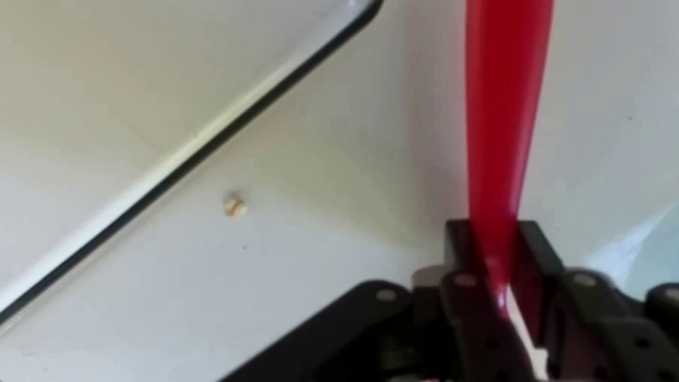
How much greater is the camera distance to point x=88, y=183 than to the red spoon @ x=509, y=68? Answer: 3.7 cm.
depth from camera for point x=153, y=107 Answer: 16.2 cm.
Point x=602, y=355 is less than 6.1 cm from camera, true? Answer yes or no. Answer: No.
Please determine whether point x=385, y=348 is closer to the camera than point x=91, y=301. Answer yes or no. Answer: Yes.
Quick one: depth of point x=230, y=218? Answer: 17.4 cm.
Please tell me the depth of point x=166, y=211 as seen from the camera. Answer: 17.3 cm.
